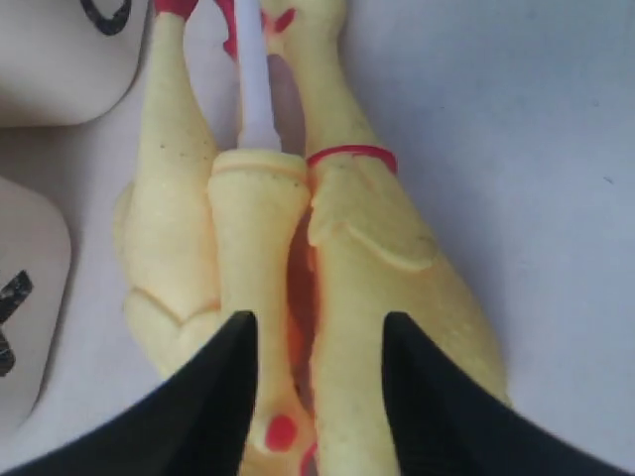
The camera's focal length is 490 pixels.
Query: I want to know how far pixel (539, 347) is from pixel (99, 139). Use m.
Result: about 0.285 m
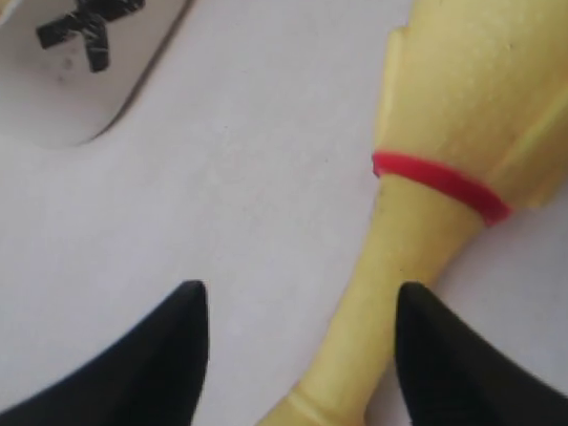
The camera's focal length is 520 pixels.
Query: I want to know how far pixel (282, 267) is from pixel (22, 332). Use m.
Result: about 0.165 m
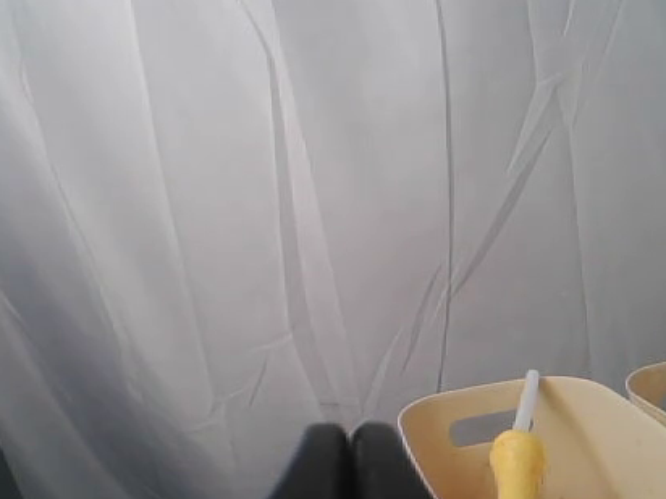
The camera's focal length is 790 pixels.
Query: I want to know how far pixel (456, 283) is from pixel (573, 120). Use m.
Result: about 0.202 m
